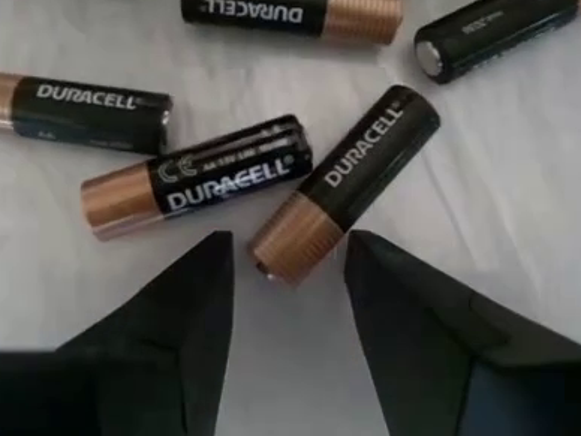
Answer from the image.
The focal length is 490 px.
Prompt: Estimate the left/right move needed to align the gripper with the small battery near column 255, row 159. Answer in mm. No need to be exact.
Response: Left: 10 millimetres

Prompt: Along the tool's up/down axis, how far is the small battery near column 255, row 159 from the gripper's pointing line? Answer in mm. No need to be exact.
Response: Up: 24 millimetres

